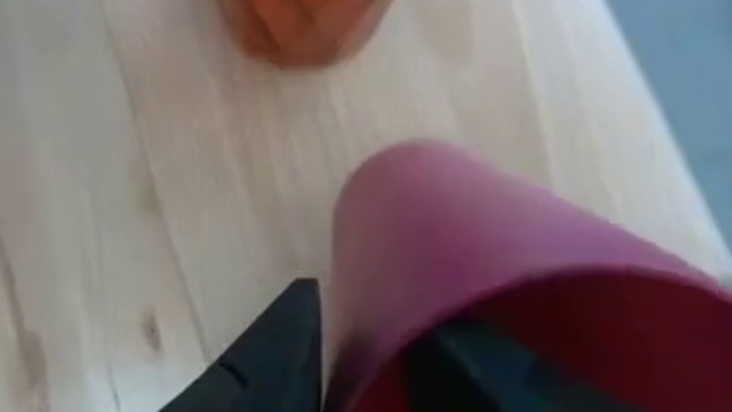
The surface at (x=84, y=379) lies at a distance from the surface at (x=511, y=4) of about 292 millimetres.
The surface at (x=305, y=376) lies at a distance from the surface at (x=263, y=397) of about 10 millimetres.
The surface at (x=51, y=216) lies at a distance from the surface at (x=325, y=68) of about 213 millimetres.
The picture puts the surface at (x=263, y=397) at a depth of 65 millimetres.
